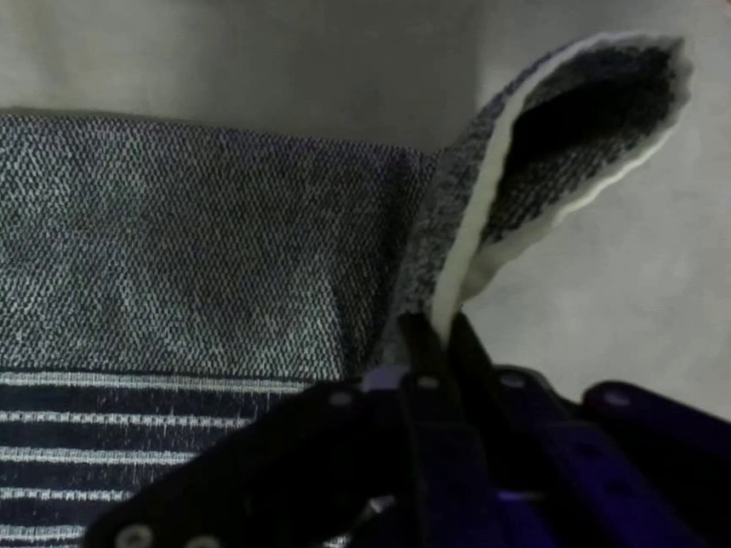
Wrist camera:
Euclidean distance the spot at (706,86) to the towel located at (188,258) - 32cm.
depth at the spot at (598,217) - 37cm.
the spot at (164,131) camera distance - 32cm.
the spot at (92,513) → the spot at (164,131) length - 20cm.
